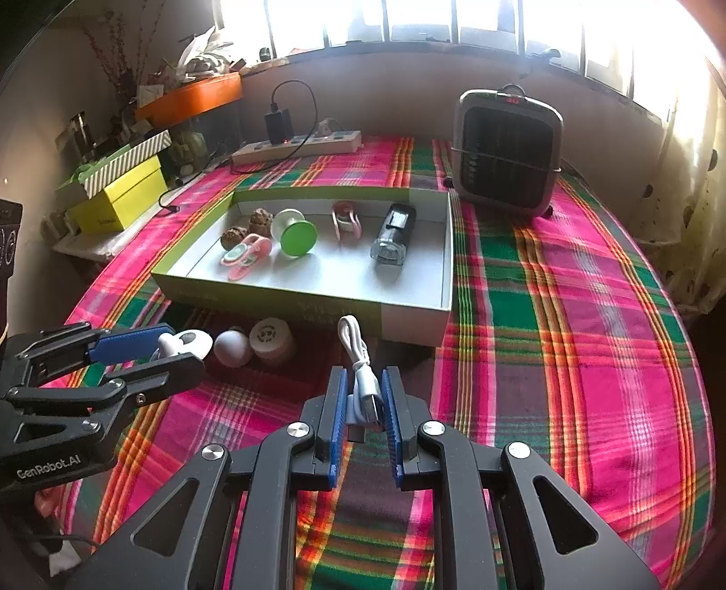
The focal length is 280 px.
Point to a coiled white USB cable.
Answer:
(359, 364)

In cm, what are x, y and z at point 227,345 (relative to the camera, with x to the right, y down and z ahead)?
(-8.3, 3.1, 15.5)

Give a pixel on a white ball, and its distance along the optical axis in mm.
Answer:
(232, 348), 156 mm

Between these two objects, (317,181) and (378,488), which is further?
(317,181)

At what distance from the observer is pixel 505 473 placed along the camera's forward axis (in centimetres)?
5.7

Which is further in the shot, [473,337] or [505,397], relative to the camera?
[473,337]

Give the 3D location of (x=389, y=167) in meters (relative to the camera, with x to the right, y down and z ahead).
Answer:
(0.039, -0.187, 0.380)

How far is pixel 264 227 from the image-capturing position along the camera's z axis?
0.820 feet

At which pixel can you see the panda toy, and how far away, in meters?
[191, 341], 0.126 meters

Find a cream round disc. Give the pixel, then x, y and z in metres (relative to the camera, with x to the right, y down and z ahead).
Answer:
(271, 339), at (-0.055, 0.026, 0.161)

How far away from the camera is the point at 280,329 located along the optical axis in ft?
0.54

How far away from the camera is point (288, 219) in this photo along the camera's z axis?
0.24m

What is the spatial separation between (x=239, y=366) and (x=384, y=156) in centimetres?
39.1

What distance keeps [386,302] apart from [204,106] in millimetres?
600

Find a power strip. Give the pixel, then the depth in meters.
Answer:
(327,146), 0.440 meters

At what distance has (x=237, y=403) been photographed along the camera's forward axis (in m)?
0.15

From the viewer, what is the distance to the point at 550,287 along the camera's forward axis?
195 mm

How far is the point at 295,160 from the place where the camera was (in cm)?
44.8

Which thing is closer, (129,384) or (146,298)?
(129,384)

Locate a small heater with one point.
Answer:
[507, 150]

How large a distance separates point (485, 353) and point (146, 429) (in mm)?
236

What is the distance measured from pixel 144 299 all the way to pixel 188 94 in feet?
1.53

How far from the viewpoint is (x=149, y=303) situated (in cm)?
22.2
